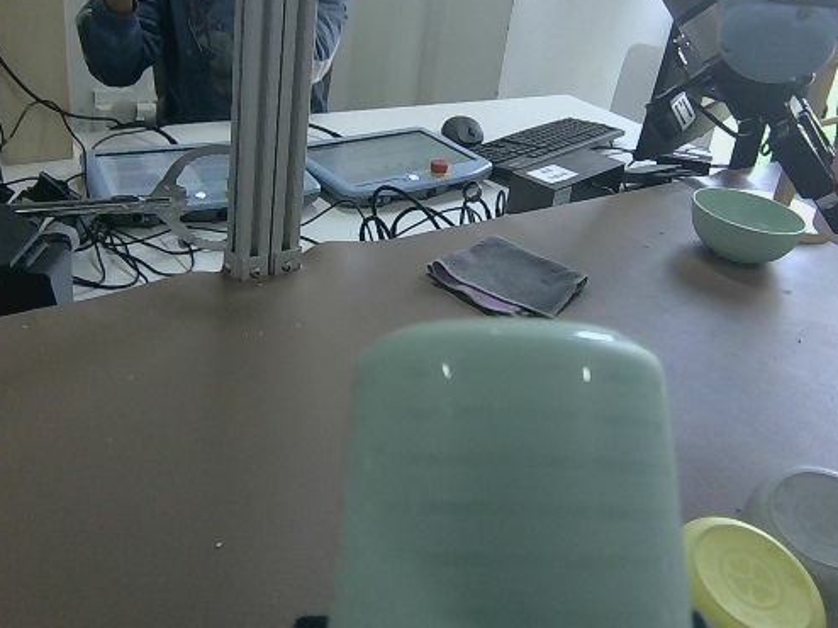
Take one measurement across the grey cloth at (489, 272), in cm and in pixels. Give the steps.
Real size: about 12.9 cm
Edge pixels: (448, 254), (563, 305)
Size in the image = sqrt((563 - 448)^2 + (305 - 254)^2) = 126 px
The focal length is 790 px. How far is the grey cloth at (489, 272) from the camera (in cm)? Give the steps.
Distance = focal length * real size / size in the image = 790 * 12.9 / 126 = 80.9 cm
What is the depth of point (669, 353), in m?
0.722
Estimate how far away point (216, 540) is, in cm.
45.7
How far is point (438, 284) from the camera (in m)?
0.780
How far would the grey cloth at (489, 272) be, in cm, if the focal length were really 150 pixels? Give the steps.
Distance = focal length * real size / size in the image = 150 * 12.9 / 126 = 15.4 cm
